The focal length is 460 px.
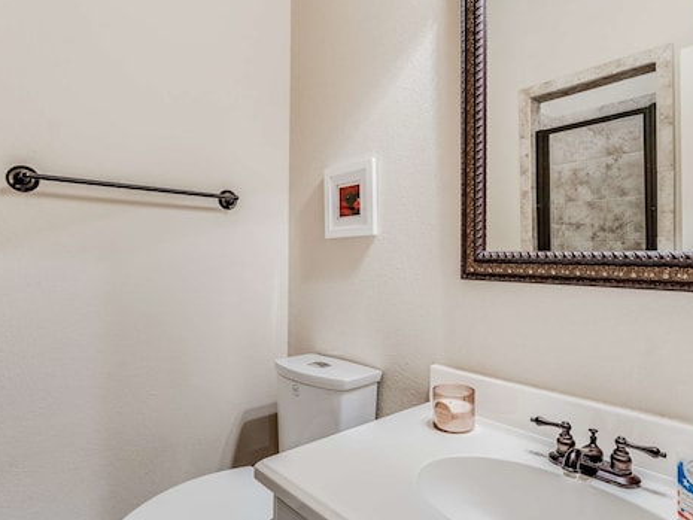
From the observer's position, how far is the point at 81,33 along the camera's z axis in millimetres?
1351

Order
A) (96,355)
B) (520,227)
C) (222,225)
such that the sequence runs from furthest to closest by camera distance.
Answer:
(222,225) → (96,355) → (520,227)

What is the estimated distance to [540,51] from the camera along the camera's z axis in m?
0.97

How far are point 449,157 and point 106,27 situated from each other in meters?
1.08

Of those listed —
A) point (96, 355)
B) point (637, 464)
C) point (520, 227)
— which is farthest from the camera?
point (96, 355)

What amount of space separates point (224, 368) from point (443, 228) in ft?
3.01

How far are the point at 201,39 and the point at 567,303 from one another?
1.40 meters

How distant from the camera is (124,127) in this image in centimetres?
141

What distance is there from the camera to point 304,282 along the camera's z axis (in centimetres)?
166

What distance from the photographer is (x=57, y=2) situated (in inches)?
51.8

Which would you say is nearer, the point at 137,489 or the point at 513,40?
the point at 513,40

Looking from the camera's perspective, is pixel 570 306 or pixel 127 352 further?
pixel 127 352

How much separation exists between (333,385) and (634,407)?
723 mm

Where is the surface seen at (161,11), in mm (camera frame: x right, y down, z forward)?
(-576, -781, 1485)

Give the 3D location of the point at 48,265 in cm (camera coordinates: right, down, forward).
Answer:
(-81, 2, 129)

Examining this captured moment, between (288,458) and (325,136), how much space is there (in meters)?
1.08

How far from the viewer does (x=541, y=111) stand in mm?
962

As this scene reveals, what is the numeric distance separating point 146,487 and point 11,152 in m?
1.04

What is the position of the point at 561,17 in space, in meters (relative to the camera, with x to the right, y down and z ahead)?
(0.45, -0.51, 0.94)

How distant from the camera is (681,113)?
2.46 ft

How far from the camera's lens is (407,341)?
4.12ft

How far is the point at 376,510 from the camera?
2.18 ft

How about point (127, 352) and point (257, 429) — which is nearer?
point (127, 352)
